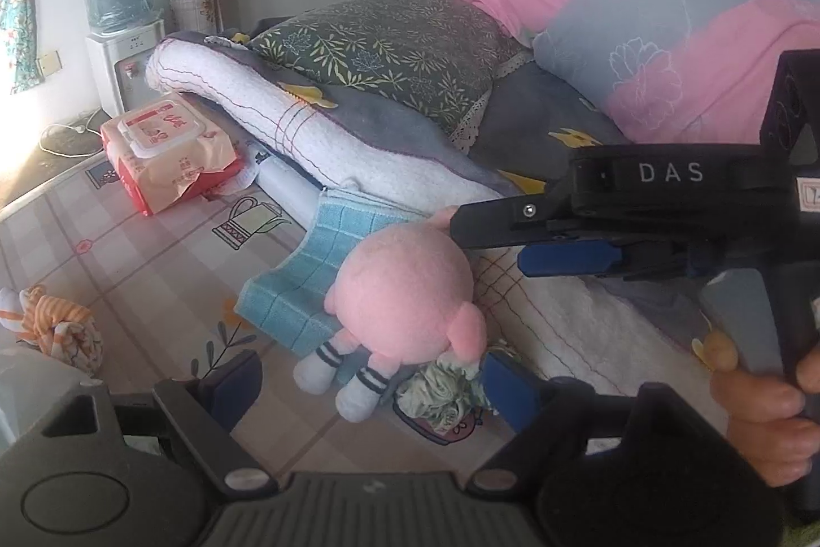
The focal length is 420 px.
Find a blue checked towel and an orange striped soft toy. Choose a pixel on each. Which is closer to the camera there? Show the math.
Blue checked towel: at (306, 277), depth ≈ 31.7 cm
Orange striped soft toy: at (58, 328), depth ≈ 23.4 cm
Depths: 23.4 < 31.7
Answer: orange striped soft toy
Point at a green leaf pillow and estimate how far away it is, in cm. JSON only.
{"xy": [397, 48], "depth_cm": 43.5}
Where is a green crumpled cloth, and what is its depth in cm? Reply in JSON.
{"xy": [439, 390], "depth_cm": 23.4}
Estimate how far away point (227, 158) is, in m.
0.38
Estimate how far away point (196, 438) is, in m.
0.07
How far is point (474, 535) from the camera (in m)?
0.05
